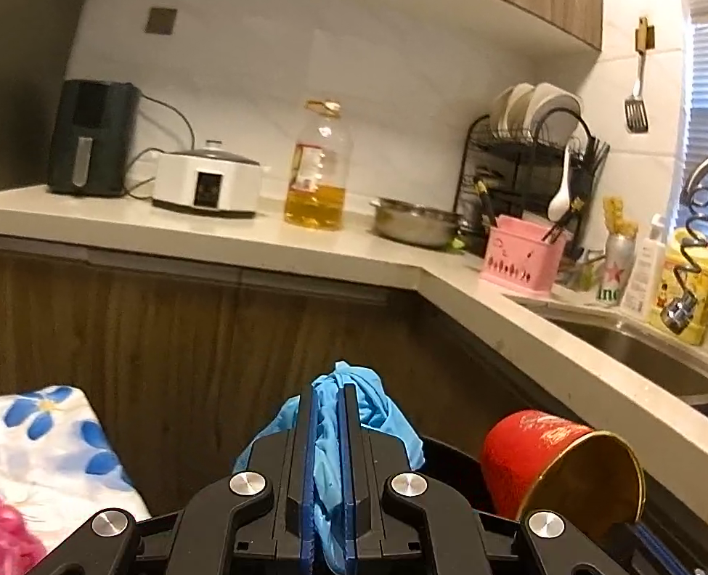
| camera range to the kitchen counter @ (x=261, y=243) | 77.3 cm. |
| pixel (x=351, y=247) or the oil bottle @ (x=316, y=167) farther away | The oil bottle @ (x=316, y=167). |
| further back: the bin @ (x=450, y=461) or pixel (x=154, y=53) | Pixel (x=154, y=53). |
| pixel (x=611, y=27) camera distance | 102.6 cm. |
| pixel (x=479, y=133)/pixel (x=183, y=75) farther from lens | Pixel (x=479, y=133). |
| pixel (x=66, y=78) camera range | 103.1 cm. |
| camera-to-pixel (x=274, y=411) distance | 88.8 cm. |
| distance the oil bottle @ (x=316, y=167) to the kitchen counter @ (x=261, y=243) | 40.3 cm. |
